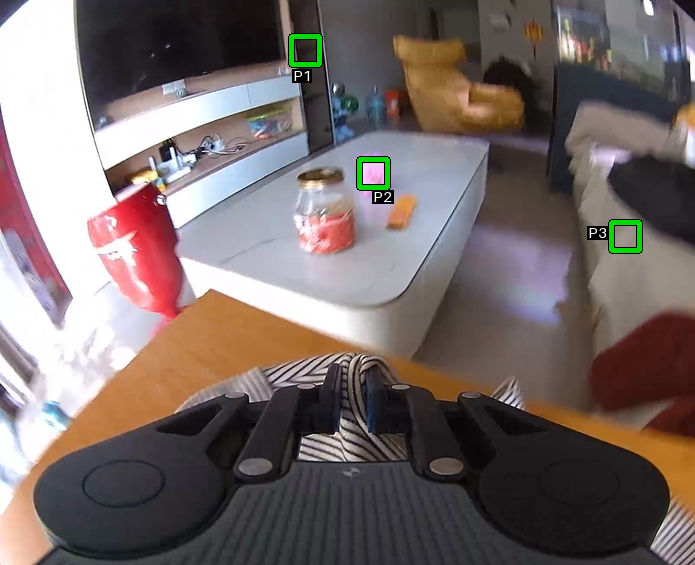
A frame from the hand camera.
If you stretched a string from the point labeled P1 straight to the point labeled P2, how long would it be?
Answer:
236.2 cm.
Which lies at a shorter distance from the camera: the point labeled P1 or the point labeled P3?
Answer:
The point labeled P3.
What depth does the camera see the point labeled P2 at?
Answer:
77.0 cm.
